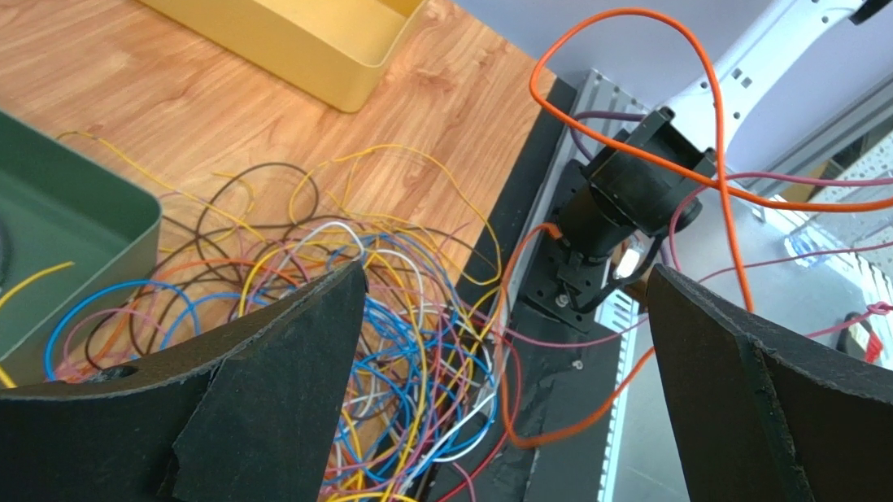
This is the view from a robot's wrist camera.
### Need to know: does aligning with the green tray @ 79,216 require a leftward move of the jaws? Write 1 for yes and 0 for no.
1

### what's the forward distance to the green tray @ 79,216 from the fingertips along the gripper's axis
10.9 cm in the pointing direction.

